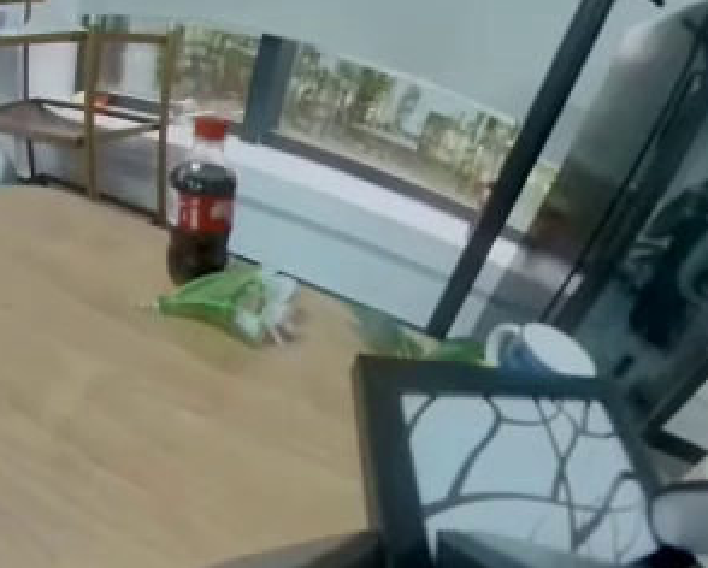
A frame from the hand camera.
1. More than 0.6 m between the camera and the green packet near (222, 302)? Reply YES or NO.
NO
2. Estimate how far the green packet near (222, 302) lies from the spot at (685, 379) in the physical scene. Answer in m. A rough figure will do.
0.78 m
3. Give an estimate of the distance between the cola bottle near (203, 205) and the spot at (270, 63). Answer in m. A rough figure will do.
0.99 m
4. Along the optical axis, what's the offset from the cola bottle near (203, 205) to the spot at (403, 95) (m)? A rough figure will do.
0.82 m
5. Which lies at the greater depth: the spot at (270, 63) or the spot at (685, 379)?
the spot at (270, 63)
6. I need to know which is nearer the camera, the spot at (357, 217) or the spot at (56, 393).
the spot at (56, 393)
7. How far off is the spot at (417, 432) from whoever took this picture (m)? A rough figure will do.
0.12 m
